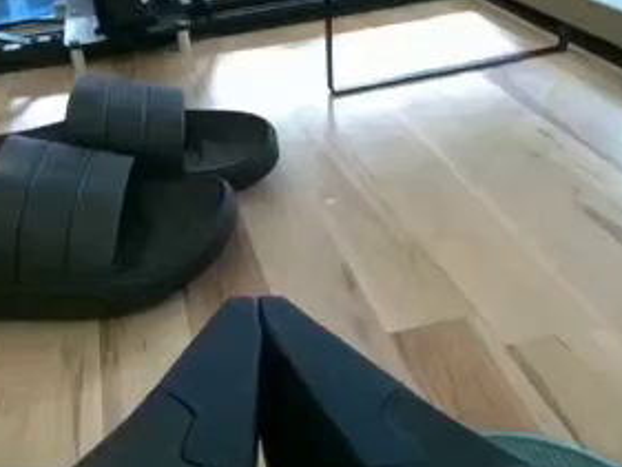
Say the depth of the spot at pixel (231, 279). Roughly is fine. 15 inches
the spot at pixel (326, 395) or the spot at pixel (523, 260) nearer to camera The spot at pixel (326, 395)
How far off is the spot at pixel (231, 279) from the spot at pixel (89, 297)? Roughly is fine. 3 inches
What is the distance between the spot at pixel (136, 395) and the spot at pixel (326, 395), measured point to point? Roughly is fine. 10 inches
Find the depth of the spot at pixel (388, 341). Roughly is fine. 13 inches
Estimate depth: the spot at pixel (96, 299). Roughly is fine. 13 inches
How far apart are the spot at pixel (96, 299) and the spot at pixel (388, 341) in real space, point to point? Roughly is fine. 5 inches
